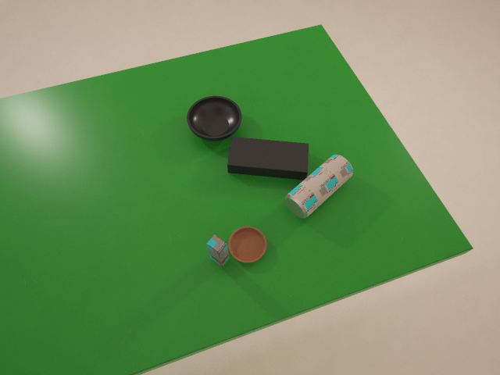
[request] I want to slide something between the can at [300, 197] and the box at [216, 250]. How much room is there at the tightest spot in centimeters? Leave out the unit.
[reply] 14.0
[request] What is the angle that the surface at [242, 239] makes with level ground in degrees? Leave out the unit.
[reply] 0
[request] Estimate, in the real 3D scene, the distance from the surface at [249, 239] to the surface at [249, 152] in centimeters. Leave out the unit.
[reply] 16.8
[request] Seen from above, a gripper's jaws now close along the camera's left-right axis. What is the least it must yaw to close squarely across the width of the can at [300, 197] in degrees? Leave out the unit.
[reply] 46
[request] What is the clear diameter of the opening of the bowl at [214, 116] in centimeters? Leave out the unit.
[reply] 10.2
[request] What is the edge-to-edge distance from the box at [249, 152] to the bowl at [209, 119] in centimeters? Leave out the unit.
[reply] 0.7
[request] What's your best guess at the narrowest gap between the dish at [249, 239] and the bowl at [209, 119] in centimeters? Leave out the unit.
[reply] 18.8
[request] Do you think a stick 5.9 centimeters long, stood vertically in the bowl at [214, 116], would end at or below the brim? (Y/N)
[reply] N
